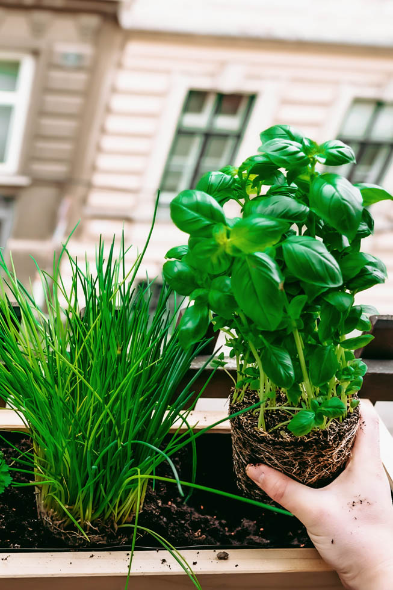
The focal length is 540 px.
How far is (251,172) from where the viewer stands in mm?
467

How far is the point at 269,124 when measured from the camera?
5.91m

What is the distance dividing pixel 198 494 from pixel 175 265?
28 centimetres

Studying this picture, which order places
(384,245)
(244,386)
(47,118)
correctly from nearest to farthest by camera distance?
(244,386)
(47,118)
(384,245)

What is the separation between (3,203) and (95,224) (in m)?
0.98

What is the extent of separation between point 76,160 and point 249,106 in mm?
1929

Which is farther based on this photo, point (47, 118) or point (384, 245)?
point (384, 245)

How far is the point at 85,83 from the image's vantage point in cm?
536

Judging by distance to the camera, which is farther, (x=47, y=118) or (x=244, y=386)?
(x=47, y=118)

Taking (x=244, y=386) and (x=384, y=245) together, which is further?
(x=384, y=245)

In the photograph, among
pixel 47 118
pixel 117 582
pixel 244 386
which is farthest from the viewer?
pixel 47 118

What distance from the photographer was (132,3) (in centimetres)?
493

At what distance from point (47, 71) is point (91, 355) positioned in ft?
17.5

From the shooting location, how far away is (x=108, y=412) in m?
0.45

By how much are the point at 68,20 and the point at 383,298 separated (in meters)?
4.86

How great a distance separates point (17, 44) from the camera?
16.5ft

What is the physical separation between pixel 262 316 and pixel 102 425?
200 millimetres

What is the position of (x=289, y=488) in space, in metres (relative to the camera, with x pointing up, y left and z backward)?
(-0.19, -0.09, -0.53)

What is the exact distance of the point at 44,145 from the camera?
5492 millimetres

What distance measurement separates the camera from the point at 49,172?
5547 millimetres

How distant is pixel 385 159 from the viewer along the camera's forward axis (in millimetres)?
6320

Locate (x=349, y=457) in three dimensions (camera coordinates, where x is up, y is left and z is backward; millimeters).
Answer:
(-171, -160, -567)

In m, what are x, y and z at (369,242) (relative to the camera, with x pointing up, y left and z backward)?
(0.63, -2.07, -6.47)
